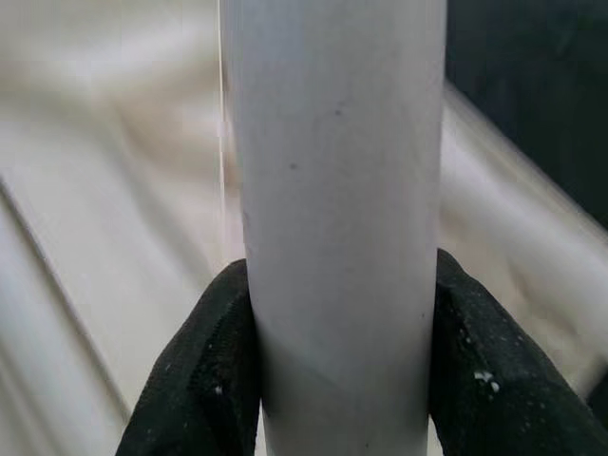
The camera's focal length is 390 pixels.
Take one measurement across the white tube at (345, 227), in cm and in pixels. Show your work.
Actual span ≈ 3.2 cm
Endpoints: (245, 227), (435, 227)
Span in the image = 435 − 245 = 190 px
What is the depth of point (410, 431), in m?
0.072
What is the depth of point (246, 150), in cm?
6.3
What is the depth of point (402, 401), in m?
0.069
